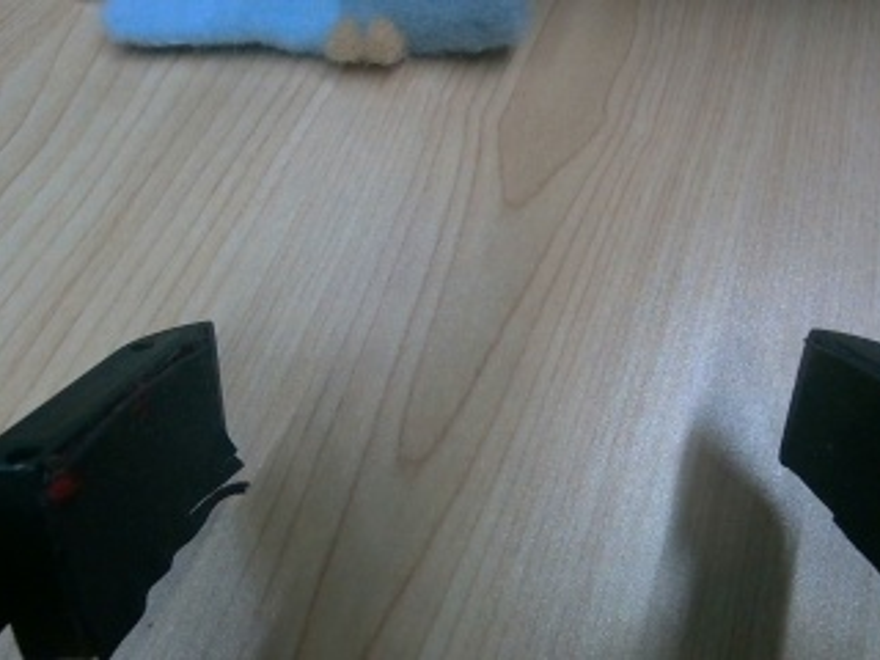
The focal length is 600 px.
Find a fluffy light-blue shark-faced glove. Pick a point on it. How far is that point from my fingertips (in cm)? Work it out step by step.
Where the fingertips would meet: pixel (499, 370), depth ≈ 11.4 cm
Fluffy light-blue shark-faced glove: pixel (353, 31), depth ≈ 13.9 cm
Forward = object depth - fingertip depth = 13.9 - 11.4 = 2.5 cm
Right of the fingertips ≈ -3.2 cm
Down from the fingertips ≈ -7.7 cm
Total distance = √(forward² + right² + down²) = √(2.5² + (-3.2)² + (-7.7)²) = 8.7 cm
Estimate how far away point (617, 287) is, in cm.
11.9
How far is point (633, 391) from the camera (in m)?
0.109
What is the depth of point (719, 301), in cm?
11.7
